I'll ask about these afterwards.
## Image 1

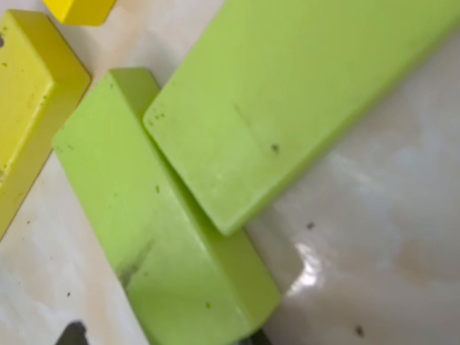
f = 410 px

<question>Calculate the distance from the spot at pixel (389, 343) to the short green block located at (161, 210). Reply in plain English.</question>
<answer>Best guess: 2.0 inches.</answer>
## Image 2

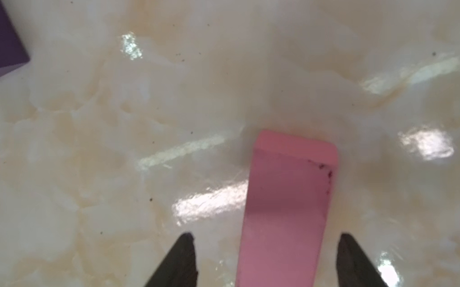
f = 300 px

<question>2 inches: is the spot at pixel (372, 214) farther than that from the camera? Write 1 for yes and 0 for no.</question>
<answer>1</answer>
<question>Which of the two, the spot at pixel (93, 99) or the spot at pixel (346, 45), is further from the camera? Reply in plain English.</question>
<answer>The farther one is the spot at pixel (93, 99).</answer>
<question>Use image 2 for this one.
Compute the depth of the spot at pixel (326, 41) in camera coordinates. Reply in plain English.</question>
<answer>I'd estimate 4.0 inches.</answer>
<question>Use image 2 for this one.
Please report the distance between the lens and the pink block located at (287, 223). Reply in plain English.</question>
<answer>About 4.3 inches.</answer>
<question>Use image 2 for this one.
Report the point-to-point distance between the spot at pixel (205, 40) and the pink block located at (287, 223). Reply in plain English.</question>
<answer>It comes to 2.7 inches.</answer>
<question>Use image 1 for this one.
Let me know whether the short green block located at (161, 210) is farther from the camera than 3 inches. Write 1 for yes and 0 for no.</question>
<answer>1</answer>
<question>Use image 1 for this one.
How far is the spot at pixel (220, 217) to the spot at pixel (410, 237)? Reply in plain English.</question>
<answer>Roughly 1.4 inches in a straight line.</answer>
